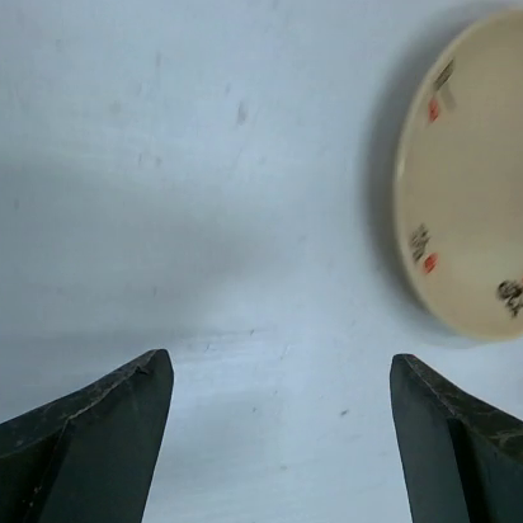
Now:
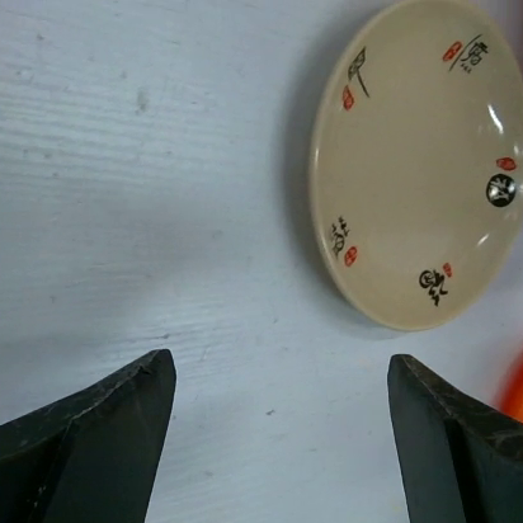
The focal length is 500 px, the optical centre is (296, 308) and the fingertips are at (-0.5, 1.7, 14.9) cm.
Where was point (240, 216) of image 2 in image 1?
[325, 222]
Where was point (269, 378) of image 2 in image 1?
[345, 379]
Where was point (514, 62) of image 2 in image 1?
out of view
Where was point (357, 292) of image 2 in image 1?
[435, 299]
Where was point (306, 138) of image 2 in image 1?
[392, 149]
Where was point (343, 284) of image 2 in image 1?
[421, 291]
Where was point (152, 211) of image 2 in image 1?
[246, 214]
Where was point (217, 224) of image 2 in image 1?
[303, 229]
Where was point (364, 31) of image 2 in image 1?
[453, 44]
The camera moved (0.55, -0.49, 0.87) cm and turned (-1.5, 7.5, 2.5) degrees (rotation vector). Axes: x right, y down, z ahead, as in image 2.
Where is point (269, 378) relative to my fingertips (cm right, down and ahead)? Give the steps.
Same point in image 1: (345, 379)
Lens distortion: small
With the camera's turn undone = (345, 379) rotated by (1.5, -7.5, -2.5) degrees = (282, 365)
Parallax in x = 282 - 269 = 13 px
Pixels from centre = 282 - 296 = -14 px
Depth = (focal length * move right - pixels from centre * move ahead) / parallax = (500 * 0.55 - (-14) * 0.87) / 13 = (275 - (-12.18)) / 13 = 287.18 / 13 = 22.1 cm
Right of the camera = (x - centre x) * depth / focal length = (269 - 296) * 22.1 / 500 = -1.2 cm
Down from the camera = (y - centre y) * depth / focal length = (378 - 308) * 22.1 / 500 = 3.1 cm
From the fingertips = (right, down, depth) - fingertips = (-1.2, 3.1, 22.1) - (-0.5, 1.7, 14.9) = (-0.7, 1.4, 7.2) cm
Between the fingers? no
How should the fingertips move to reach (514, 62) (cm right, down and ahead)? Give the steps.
Same point in image 1: out of view, so can't triangulate
Depth by eye: about 25.0 cm
Right of the camera: about 11.1 cm
Down from the camera: about -12.4 cm
From the fingertips = (right, down, depth) - fingertips = (11.1, -12.4, 25.0) - (-0.5, 1.7, 14.9) = (11.6, -14.1, 10.1) cm
Between the fingers? no
